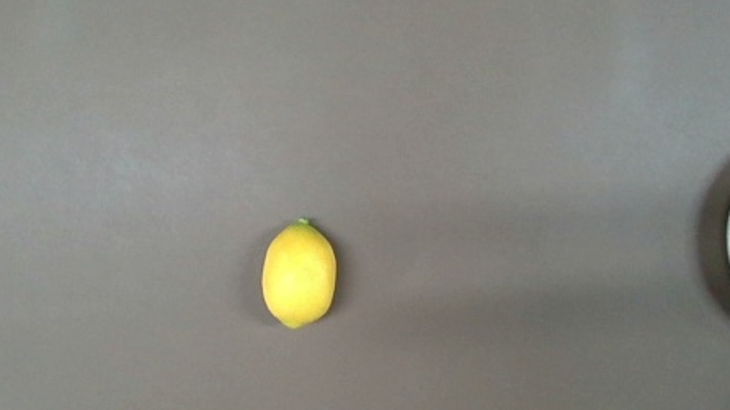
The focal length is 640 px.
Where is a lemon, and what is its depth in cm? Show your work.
Location: (298, 283)
Edge pixels: (298, 221), (298, 327)
Size in pixels = 327 - 221 = 106 px
Actual size ≈ 8.9 cm
Depth = focal length × actual size / size in pixels = 640 × 8.9 / 106 = 53.7 cm
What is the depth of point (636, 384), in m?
0.571
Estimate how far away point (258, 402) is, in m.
0.582
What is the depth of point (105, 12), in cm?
56.8
